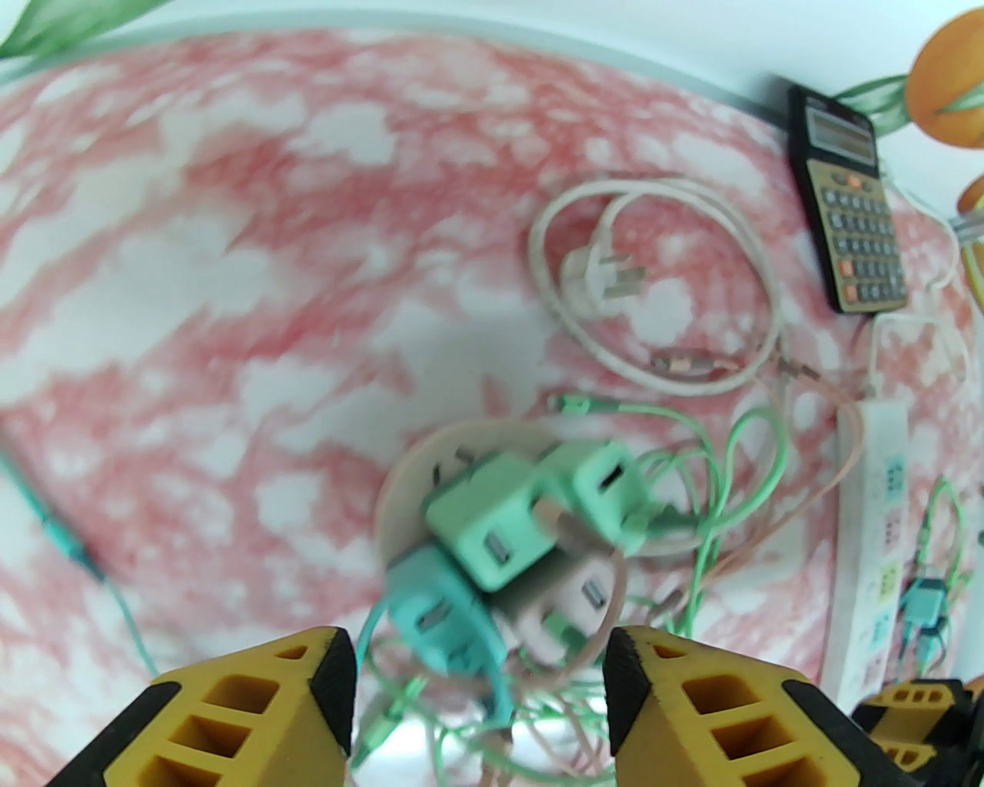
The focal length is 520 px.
Tell the distance of the fingers tips to the pink plug at (573, 599).

Something like 0.083 m.

What's nearer the fingertips, the teal plug at (435, 614) or the calculator at (850, 224)?

the teal plug

Which way, and how far, should the hand shift sideways to be centered on the light green plug at (492, 523)?

0.012 m to the right or so.

If the end effector travels 0.13 m straight along where it's pointed, does it stop short of the light green plug at (492, 523)? Write 1 for yes and 0 for no.

0

